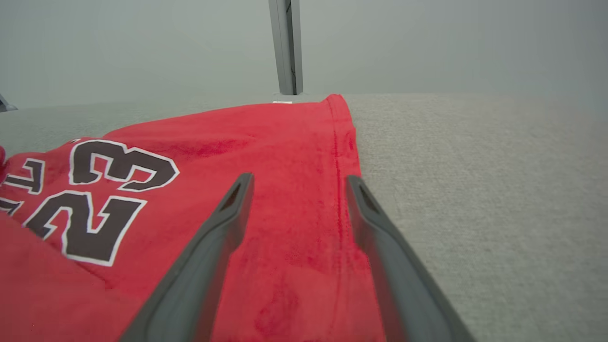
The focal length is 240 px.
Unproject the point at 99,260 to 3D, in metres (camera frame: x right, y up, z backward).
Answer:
(-0.117, -0.052, -0.129)

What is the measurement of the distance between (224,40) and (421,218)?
603mm

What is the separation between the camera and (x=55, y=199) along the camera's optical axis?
16.0cm

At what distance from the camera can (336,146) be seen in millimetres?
205

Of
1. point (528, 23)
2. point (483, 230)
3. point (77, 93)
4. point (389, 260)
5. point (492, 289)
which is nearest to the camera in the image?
point (389, 260)

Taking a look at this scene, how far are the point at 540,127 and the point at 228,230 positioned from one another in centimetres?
31.5

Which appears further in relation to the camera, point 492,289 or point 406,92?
point 406,92

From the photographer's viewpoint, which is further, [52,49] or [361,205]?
[52,49]

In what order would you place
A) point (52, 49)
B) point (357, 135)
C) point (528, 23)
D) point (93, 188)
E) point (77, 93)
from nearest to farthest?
point (93, 188) < point (357, 135) < point (528, 23) < point (52, 49) < point (77, 93)

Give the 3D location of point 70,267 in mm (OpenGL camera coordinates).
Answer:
(-131, -54, -124)

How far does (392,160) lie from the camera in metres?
0.19

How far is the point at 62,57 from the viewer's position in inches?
24.20

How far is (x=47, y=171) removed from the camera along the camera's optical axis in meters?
0.17

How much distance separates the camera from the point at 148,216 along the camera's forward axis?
0.497 ft

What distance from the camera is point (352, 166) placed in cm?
18.5

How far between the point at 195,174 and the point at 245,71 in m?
0.50

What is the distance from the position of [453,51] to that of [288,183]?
1.847 ft

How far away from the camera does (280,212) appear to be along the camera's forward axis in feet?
0.51

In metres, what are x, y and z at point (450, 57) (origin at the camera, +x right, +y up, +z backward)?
(0.336, 0.260, -0.526)

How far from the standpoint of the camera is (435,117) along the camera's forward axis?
0.833ft

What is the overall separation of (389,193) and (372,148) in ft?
0.19

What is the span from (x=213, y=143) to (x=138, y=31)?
581 mm

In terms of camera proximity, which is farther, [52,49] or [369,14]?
[52,49]
